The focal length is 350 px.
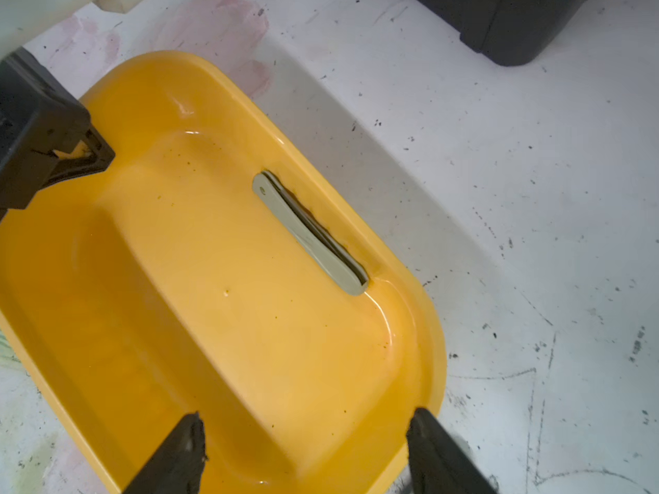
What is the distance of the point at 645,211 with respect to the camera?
0.22 m

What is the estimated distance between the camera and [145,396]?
0.22 meters

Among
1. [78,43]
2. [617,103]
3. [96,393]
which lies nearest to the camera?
[96,393]

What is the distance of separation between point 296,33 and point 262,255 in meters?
0.16

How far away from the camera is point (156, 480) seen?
69 mm

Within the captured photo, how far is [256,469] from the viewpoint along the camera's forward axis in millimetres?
223

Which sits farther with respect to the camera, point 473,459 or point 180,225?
point 180,225

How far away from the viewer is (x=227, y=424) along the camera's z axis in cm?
22.6

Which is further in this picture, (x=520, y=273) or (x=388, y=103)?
(x=388, y=103)

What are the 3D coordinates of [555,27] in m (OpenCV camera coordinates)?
(0.126, -0.115, 0.204)

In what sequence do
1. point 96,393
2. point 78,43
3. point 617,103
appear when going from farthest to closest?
1. point 78,43
2. point 617,103
3. point 96,393

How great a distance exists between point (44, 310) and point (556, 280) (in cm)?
31.6

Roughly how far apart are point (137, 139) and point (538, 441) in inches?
12.08

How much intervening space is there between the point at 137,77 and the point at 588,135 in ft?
0.92

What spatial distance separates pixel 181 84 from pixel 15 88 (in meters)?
0.10

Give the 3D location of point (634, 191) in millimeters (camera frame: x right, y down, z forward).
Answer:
(180, -31, 223)

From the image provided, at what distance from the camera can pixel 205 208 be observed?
0.796 ft

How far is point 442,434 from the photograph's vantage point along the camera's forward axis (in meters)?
0.09

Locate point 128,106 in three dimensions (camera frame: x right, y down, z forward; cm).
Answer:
(-13.1, -8.5, 21.4)

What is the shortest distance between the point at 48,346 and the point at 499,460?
10.52 inches

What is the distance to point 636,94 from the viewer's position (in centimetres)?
23.0

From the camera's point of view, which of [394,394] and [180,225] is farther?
[180,225]

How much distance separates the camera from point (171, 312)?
236 mm
